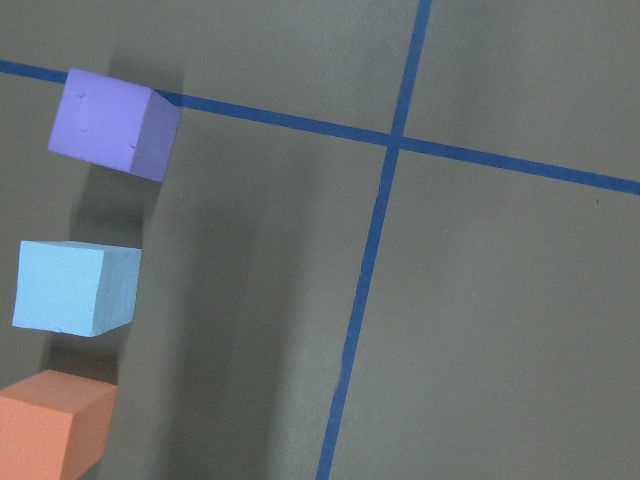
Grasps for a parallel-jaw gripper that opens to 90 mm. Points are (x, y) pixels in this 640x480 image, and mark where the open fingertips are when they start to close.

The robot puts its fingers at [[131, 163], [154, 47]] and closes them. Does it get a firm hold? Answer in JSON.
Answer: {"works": false, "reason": "finger_hits_object"}

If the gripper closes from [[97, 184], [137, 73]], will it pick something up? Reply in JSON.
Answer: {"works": true}

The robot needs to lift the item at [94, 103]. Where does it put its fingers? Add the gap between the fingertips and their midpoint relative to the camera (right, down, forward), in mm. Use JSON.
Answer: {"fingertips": [[108, 184], [133, 75]], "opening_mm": 84, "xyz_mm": [-150, -82, 348]}

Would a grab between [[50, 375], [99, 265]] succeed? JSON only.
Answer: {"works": false, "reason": "finger_hits_object"}

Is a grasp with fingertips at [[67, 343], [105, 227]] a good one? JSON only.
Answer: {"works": true}

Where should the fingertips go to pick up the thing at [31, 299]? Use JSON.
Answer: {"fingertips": [[71, 342], [87, 227]]}

